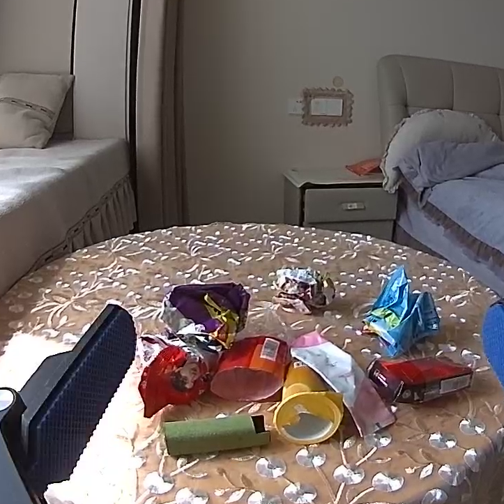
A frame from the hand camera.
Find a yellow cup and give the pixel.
(309, 412)
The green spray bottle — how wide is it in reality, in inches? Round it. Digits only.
Not in the image.
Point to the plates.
Plates not visible.
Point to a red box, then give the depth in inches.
(417, 378), 14 in
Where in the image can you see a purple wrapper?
(203, 312)
